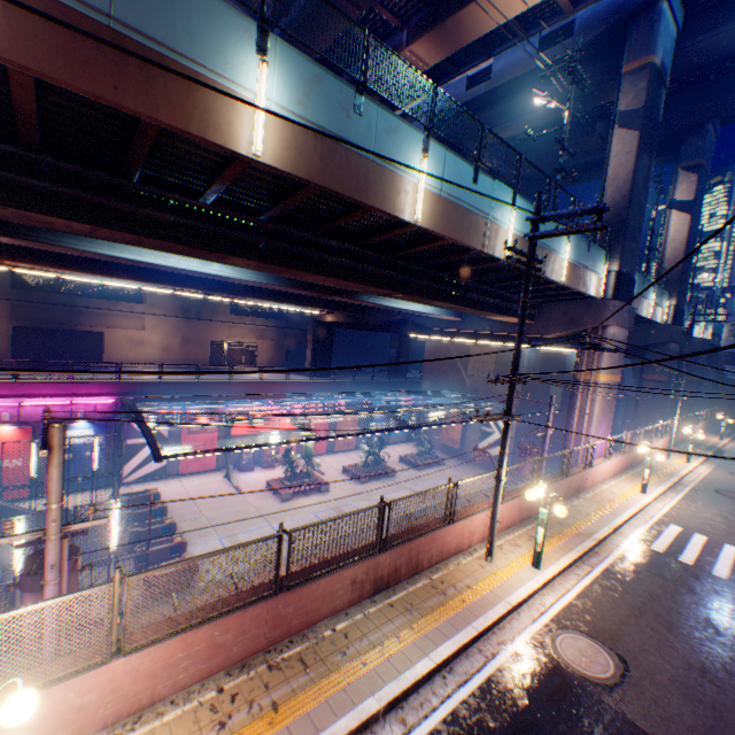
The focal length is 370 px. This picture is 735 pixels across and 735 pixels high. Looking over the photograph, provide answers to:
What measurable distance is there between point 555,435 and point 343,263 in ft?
121

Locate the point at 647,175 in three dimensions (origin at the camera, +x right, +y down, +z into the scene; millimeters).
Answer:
(15980, -10992, 21000)

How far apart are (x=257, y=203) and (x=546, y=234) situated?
806 cm

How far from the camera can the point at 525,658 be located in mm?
7406

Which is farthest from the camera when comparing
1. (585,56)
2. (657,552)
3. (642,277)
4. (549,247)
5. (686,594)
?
(642,277)

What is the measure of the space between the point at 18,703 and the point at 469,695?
648cm

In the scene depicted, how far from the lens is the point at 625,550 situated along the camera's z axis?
475 inches

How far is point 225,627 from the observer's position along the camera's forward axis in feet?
20.2

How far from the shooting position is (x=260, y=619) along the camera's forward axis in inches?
258

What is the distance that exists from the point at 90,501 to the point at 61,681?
2273 centimetres

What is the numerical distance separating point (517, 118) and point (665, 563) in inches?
1211

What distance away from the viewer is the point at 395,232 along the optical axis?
1179 cm

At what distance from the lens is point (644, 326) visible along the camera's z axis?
30172 mm

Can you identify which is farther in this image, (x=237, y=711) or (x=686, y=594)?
(x=686, y=594)

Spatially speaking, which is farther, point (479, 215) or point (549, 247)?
point (549, 247)

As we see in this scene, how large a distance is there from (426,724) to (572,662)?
3540mm

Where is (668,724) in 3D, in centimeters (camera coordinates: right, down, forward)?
(522, 617, 636)

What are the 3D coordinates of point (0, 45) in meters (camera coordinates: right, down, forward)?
(-5.25, -4.61, 5.26)

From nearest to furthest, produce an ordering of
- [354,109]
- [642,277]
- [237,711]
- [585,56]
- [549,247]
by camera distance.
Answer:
[237,711], [354,109], [549,247], [585,56], [642,277]

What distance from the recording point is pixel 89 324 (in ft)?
130

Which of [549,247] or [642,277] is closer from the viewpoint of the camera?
[549,247]

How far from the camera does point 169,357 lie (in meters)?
44.7

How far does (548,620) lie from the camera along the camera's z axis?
28.0 feet
